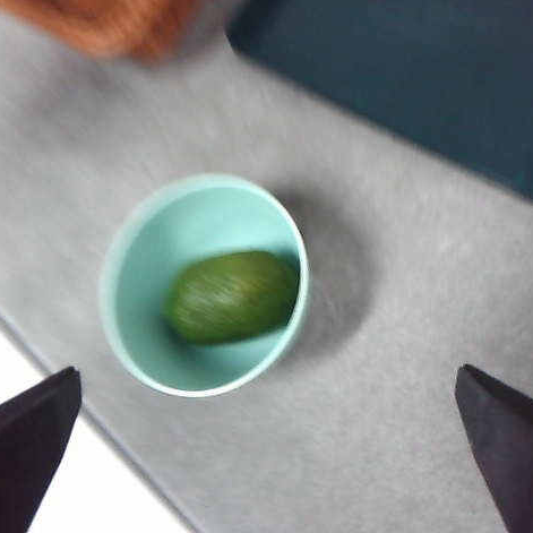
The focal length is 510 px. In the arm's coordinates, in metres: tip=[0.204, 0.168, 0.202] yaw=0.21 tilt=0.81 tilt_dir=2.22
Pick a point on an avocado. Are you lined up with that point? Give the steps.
Avocado: at (228, 298)
Where the gripper would land, going straight down: (396, 417)
Offset right in the image ~ -0.076 m
Offset up in the image ~ 0.059 m
Image right, in the arm's axes = (cos(yaw), sin(yaw)) = (cos(0.21), sin(0.21)) = (0.978, 0.208)
Image up, in the arm's axes = (-sin(yaw), cos(yaw)) = (-0.208, 0.978)
Move = offset right * image right + offset up * image up = -0.076 * (0.978, 0.208) + 0.059 * (-0.208, 0.978) = (-0.087, 0.042) m
Target = tip + move = (0.204, 0.168) + (-0.087, 0.042) = (0.117, 0.210) m
Length of the move = sqrt((-0.087)**2 + 0.042**2) = 0.097 m
Lined up (within 0.02 m)? 0.097 >= 0.02, so no
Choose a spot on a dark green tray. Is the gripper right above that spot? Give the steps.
Dark green tray: at (501, 80)
Where the gripper would land, going straight down: (396, 417)
Offset right in the image ~ 0.075 m
Offset up in the image ~ 0.187 m
Image right, in the arm's axes = (cos(yaw), sin(yaw)) = (cos(0.21), sin(0.21)) = (0.978, 0.208)
Image up, in the arm's axes = (-sin(yaw), cos(yaw)) = (-0.208, 0.978)
Move = offset right * image right + offset up * image up = 0.075 * (0.978, 0.208) + 0.187 * (-0.208, 0.978) = (0.034, 0.198) m
Target = tip + move = (0.204, 0.168) + (0.034, 0.198) = (0.238, 0.366) m
Length of the move = sqrt(0.034**2 + 0.198**2) = 0.201 m
Lined up (within 0.02 m)? 0.201 >= 0.02, so no
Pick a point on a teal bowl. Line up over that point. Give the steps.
Teal bowl: at (203, 216)
Where the gripper would land, going straight down: (396, 417)
Offset right in the image ~ -0.099 m
Offset up in the image ~ 0.114 m
Image right, in the arm's axes = (cos(yaw), sin(yaw)) = (cos(0.21), sin(0.21)) = (0.978, 0.208)
Image up, in the arm's axes = (-sin(yaw), cos(yaw)) = (-0.208, 0.978)
Move = offset right * image right + offset up * image up = -0.099 * (0.978, 0.208) + 0.114 * (-0.208, 0.978) = (-0.121, 0.091) m
Target = tip + move = (0.204, 0.168) + (-0.121, 0.091) = (0.083, 0.259) m
Length of the move = sqrt((-0.121)**2 + 0.091**2) = 0.151 m
Lined up before the move (within 0.02 m)? 0.151 >= 0.02, so no
